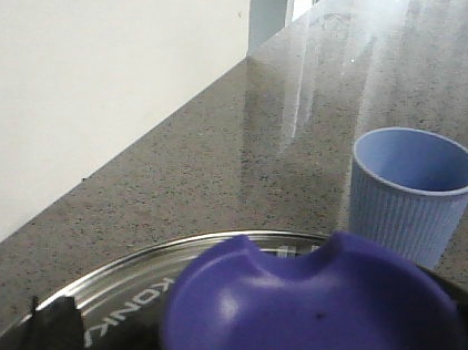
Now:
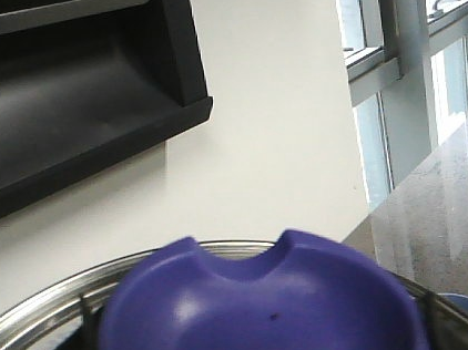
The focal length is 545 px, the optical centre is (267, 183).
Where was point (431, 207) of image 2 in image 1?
[320, 59]
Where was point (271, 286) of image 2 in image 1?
moved
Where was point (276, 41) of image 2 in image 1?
out of view
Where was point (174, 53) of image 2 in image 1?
out of view
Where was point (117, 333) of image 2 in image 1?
on the gripper
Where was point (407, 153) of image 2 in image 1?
[258, 22]
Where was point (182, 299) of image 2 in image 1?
moved
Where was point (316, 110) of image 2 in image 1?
out of view
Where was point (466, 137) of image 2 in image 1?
out of view
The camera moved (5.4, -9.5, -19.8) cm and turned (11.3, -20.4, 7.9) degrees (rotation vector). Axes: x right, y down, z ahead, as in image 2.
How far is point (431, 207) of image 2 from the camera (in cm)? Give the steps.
In image 1: (320, 59)
Lens distortion: small
Without the rotation = (320, 59) rotated by (-11.3, 20.4, -7.9) degrees = (515, 142)
Disparity in x = 515 - 431 = 84 px
Pixels from centre = 515 - 267 = 248 px
Depth = (focal length · move right - pixels from centre · move ahead) / disparity = (545 · 5.4 - 248 · (-19.8)) / 84 = (2943 - (-4910.4)) / 84 = 7853.4 / 84 = 93.5 cm
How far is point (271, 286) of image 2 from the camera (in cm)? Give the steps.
In image 1: it moved, so can't triangulate
Depth ≈ 10.4 cm
